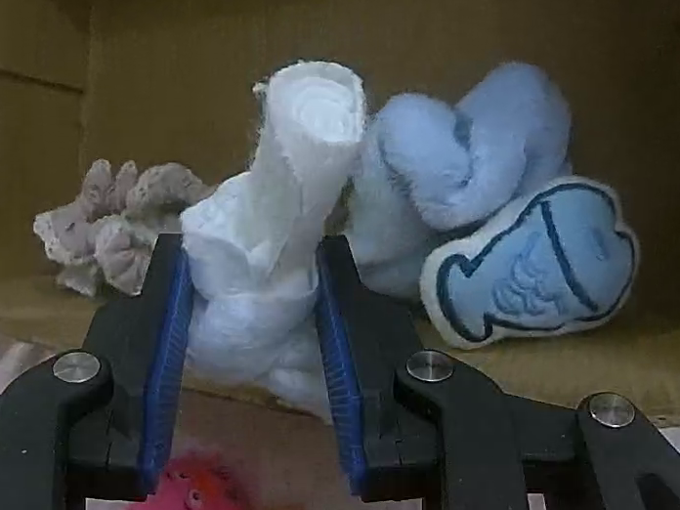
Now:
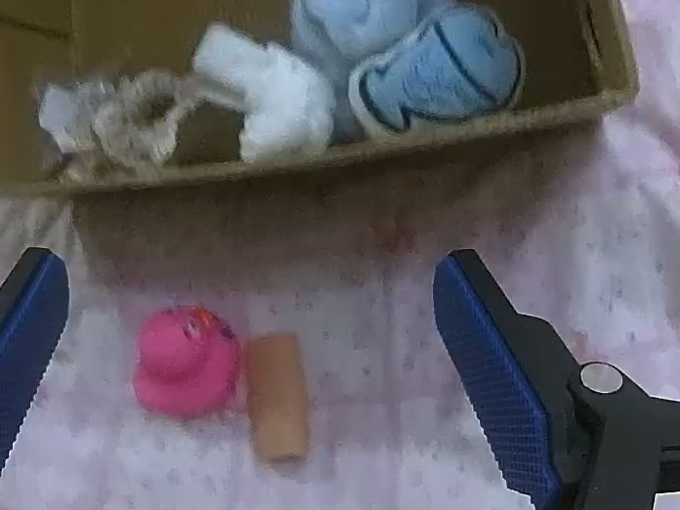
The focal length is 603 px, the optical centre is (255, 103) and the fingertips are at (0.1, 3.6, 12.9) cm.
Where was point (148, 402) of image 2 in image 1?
out of view
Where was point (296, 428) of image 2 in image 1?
out of view
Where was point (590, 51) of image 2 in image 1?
out of view
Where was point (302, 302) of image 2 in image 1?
[321, 476]
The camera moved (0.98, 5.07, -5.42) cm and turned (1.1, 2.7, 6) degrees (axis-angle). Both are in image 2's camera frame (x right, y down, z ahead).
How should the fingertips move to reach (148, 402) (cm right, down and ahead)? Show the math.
Match in image 1: out of view, so can't triangulate
Estimated depth: about 22.5 cm
Right of the camera: about -4.4 cm
Down from the camera: about 12.3 cm
Offset = (right, down, depth) - fingertips = (-4.4, 12.3, 22.5) - (0.1, 3.6, 12.9) = (-4.5, 8.7, 9.6) cm
Between the fingers? no
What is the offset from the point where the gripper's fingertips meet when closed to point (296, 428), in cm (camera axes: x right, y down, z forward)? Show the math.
Match in image 1: out of view, so can't triangulate
Estimated depth: about 20.3 cm
Right of the camera: about 1.6 cm
Down from the camera: about 12.2 cm
Offset = (right, down, depth) - fingertips = (1.6, 12.2, 20.3) - (0.1, 3.6, 12.9) = (1.5, 8.6, 7.4) cm
Between the fingers? no
